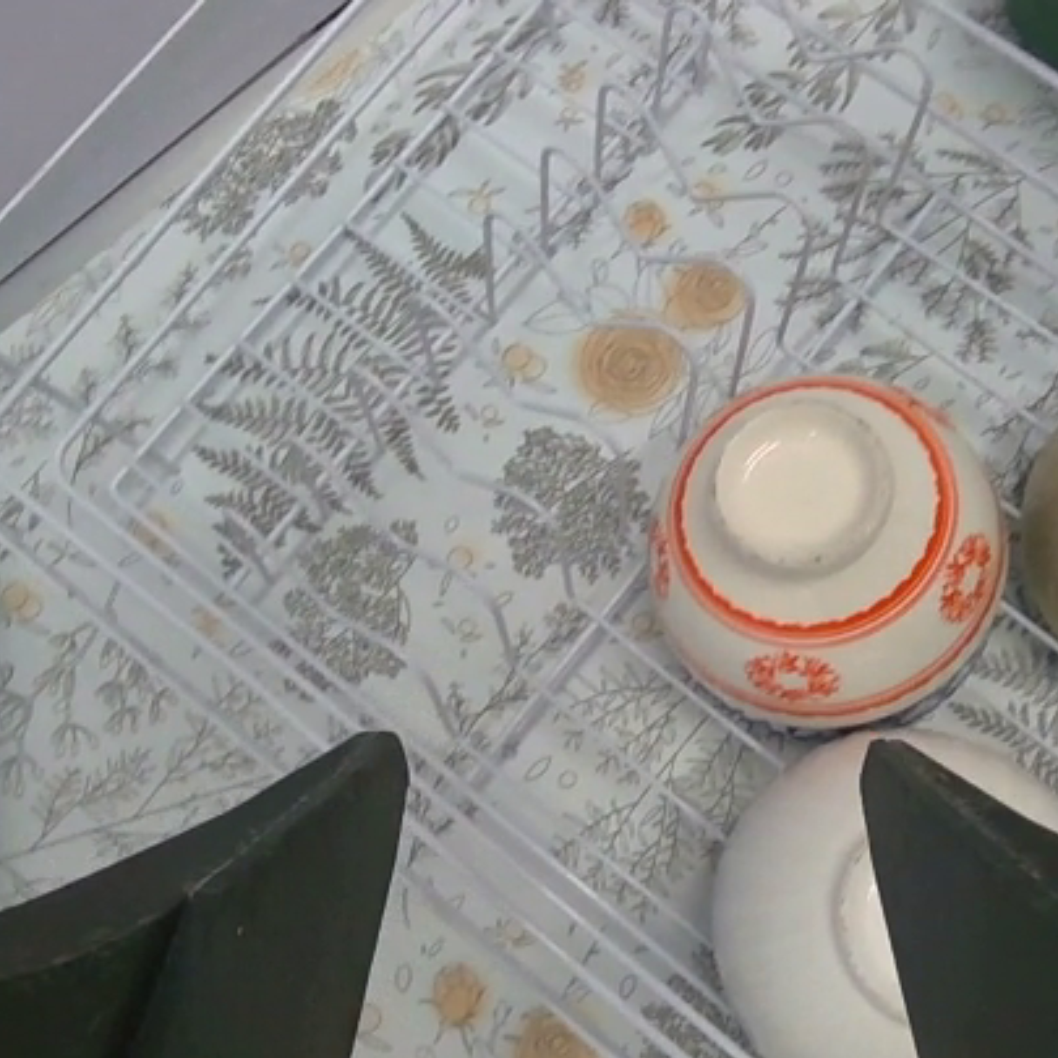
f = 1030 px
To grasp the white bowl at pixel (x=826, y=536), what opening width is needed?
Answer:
Probably around 10.3 centimetres.
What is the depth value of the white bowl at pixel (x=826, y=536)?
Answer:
Somewhere near 27.4 centimetres.
